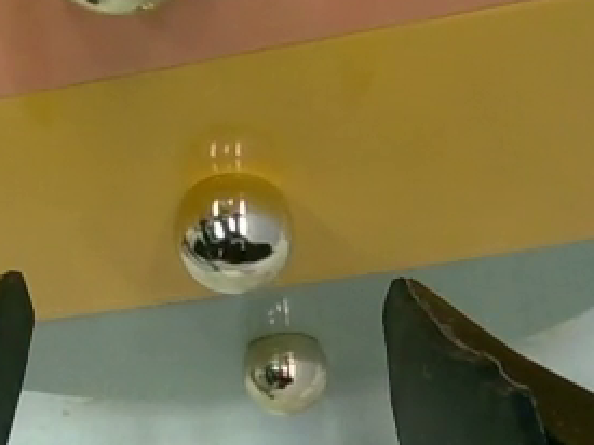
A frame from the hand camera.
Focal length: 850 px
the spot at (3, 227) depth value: 15.5 cm
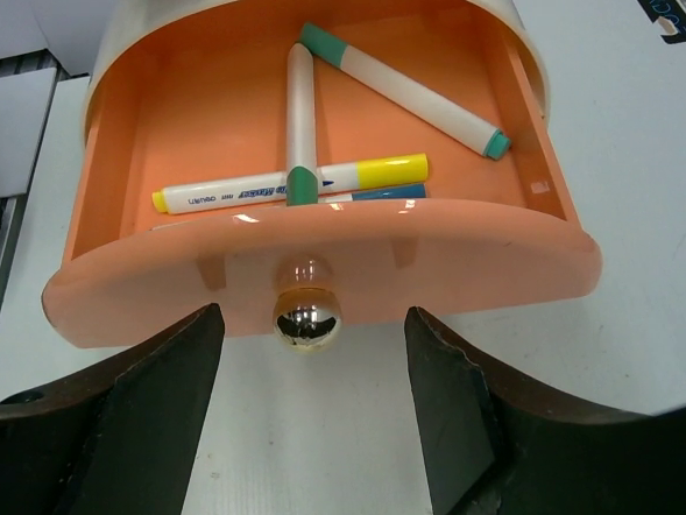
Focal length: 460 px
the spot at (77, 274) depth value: 13.7 cm
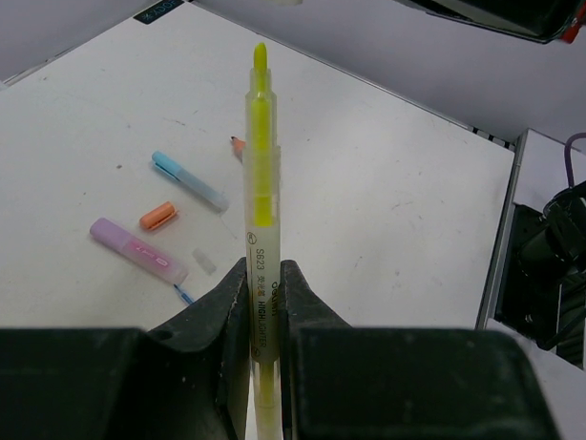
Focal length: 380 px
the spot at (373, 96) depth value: 65.1 cm
